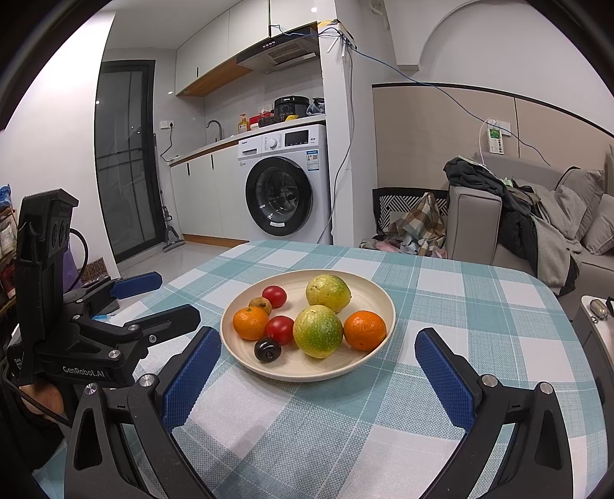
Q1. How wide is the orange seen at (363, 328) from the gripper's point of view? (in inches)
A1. 1.5 in

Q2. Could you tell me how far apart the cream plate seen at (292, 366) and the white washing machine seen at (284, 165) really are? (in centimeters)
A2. 118.7 cm

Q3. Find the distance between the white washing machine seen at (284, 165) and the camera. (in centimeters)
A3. 119.6 cm

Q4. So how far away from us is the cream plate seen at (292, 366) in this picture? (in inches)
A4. 8.4 in

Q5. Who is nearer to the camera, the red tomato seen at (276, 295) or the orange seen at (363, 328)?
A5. the orange

